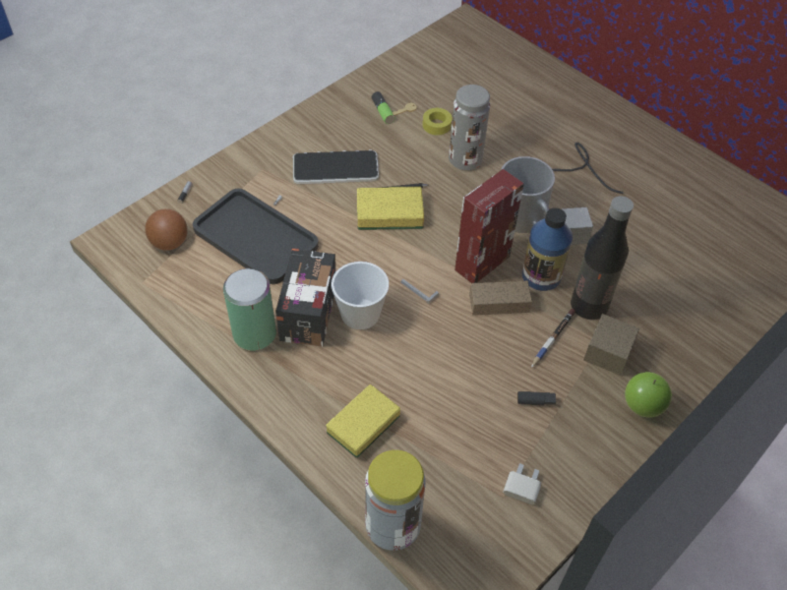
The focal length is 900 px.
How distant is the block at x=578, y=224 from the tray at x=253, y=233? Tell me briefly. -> About 1.7 ft, straight-line.
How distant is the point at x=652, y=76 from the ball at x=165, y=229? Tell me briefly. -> About 3.0 ft, straight-line.
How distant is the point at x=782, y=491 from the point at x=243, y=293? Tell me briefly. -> About 5.1 ft, straight-line.
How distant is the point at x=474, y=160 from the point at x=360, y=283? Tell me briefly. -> About 1.1 ft, straight-line.
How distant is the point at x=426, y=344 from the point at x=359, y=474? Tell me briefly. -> About 0.8 ft, straight-line.
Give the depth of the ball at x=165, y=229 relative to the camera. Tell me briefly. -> Somewhere near 4.7 ft.
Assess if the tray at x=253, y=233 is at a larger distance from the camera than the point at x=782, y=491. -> No
